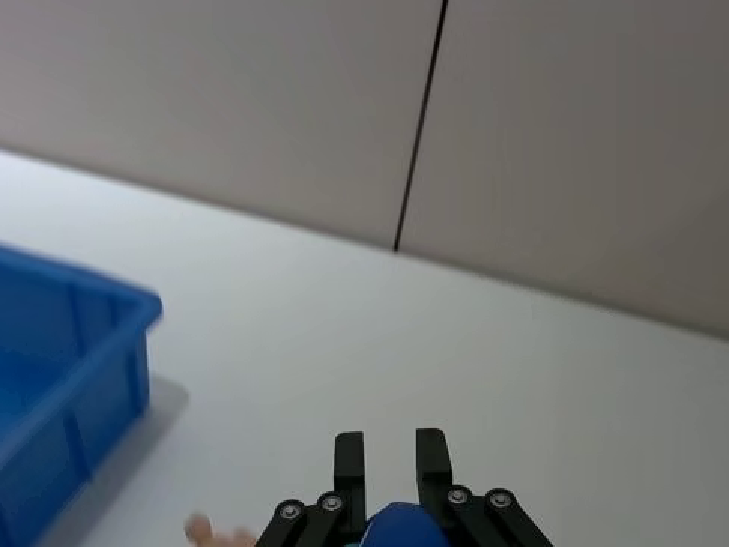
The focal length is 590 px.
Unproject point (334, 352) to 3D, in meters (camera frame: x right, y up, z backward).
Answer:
(-0.021, -0.054, -0.406)

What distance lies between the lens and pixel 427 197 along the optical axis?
1.656 ft

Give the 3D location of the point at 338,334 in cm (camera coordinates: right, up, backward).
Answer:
(-1.8, -4.4, -42.4)

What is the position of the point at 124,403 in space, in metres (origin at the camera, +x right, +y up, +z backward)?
(-0.127, -0.069, -0.311)

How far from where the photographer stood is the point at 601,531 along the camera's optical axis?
1.019ft

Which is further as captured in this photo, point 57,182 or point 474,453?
point 57,182

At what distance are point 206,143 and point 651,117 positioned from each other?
36.5 cm

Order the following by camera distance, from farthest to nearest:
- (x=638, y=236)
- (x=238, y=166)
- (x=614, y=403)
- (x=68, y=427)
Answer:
(x=238, y=166) → (x=638, y=236) → (x=614, y=403) → (x=68, y=427)

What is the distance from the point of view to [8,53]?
54.5 centimetres

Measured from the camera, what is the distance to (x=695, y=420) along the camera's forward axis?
39.4 centimetres

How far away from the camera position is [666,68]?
408 mm

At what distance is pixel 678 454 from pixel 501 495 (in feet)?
0.925

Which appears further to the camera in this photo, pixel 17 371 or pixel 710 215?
pixel 710 215

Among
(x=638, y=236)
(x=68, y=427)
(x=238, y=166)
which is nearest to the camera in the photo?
(x=68, y=427)

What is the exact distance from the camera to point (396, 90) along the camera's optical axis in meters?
0.467

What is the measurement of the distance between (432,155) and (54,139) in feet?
1.202

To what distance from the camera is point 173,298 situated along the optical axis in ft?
1.415

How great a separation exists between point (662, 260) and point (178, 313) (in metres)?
0.380

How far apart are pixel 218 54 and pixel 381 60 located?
0.137m

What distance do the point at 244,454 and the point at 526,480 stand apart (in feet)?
0.528

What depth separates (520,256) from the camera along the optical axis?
0.509 metres

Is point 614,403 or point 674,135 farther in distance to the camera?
point 674,135

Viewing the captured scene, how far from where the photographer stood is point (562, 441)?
0.363m
